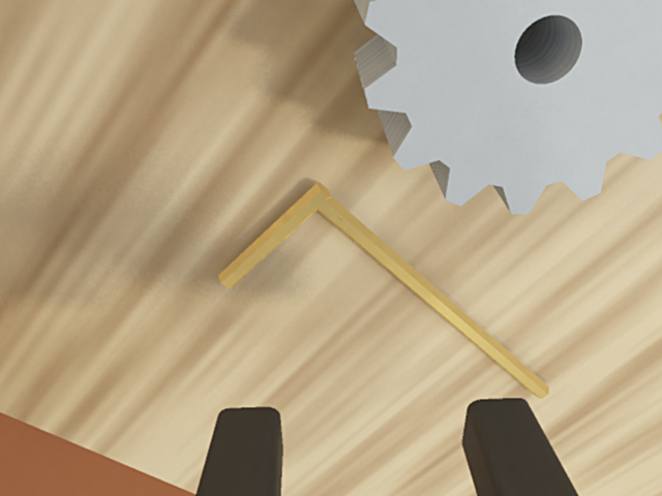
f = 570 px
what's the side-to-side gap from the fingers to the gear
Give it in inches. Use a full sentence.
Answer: To be in line with the gear, the fingertips should slide 0.7 in right.
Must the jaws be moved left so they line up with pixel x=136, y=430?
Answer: yes
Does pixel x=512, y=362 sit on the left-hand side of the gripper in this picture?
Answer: no
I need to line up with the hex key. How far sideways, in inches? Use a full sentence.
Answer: The left-right offset of the hex key with respect to the end effector is 0.2 in right.
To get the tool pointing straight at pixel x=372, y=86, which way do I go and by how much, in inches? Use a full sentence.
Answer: To center pixel x=372, y=86 on the tool axis, the gripper moves 0.0 in left and 2.0 in up.
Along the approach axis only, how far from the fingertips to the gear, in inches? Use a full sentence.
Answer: Along the tool axis, the gear sits beyond the tool tip by 0.5 in.
